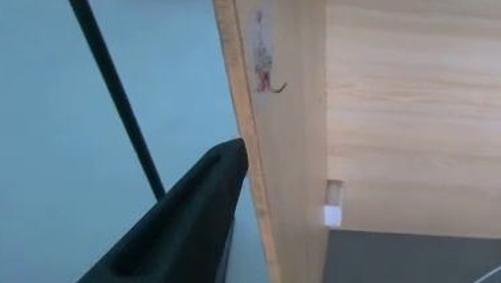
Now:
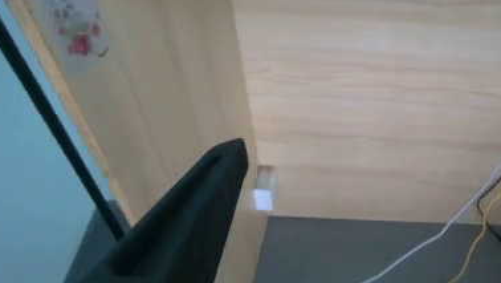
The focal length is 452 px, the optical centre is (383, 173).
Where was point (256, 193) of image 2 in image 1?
[326, 209]
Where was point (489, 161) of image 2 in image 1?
out of view
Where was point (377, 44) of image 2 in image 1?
[469, 61]
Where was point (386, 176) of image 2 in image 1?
[456, 192]
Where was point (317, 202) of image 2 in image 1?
[381, 218]
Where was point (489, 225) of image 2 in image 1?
out of view
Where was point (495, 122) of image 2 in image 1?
out of view
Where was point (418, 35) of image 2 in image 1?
out of view
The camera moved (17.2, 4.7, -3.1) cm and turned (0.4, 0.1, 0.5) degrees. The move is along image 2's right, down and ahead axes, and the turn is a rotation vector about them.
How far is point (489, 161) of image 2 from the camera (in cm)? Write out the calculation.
In image 1: out of view, so can't triangulate
Depth by eye: about 111.6 cm
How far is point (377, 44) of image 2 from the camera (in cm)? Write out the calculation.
In image 1: (469, 61)
Lens distortion: small
Corrected for the turn = (469, 61) rotated by (-0.4, -0.1, -0.5) degrees = (467, 64)
Disparity in x = 467 - 377 = 90 px
Pixels from centre = 467 - 383 = 84 px
Depth = (focal length * move right - pixels from centre * move ahead) / disparity = (452 * 17.2 - 84 * (-3.1)) / 90 = (7774.4 - (-260.4)) / 90 = 8034.8 / 90 = 89.3 cm
